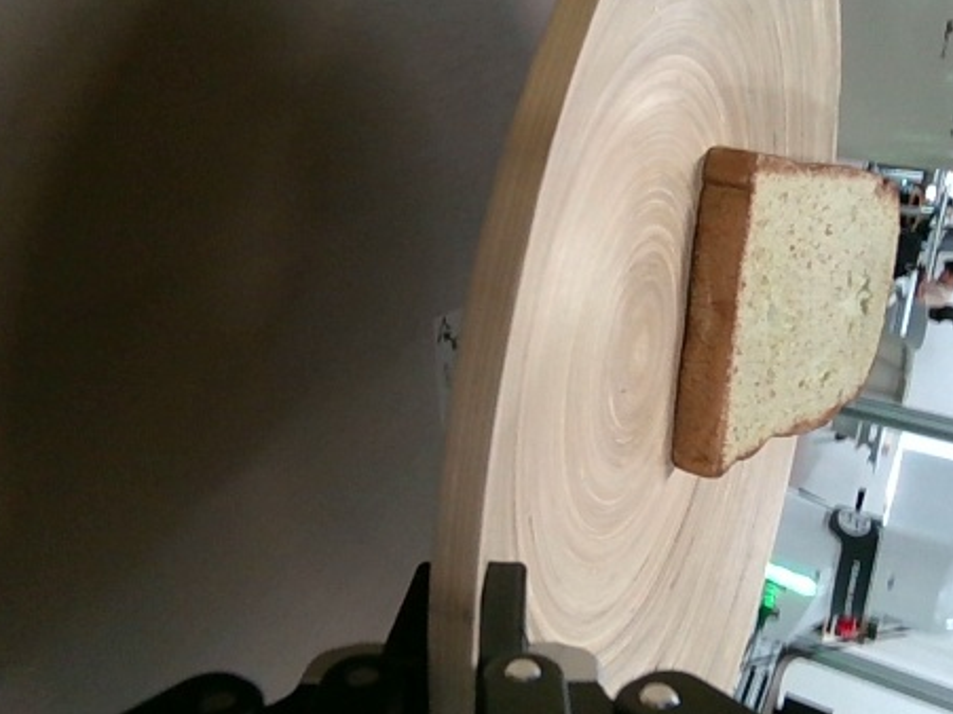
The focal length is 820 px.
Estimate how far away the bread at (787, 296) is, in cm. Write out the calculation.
Actual span: about 10.3 cm
Opposite edges: (770, 437), (805, 163)
Span in the image = sqrt((805 - 770)^2 + (437 - 163)^2) = 276 px
Depth = focal length * actual span / span in the image = 820 * 10.3 / 276 = 30.6 cm
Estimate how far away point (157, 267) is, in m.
0.18
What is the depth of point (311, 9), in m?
0.21
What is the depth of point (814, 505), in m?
0.97
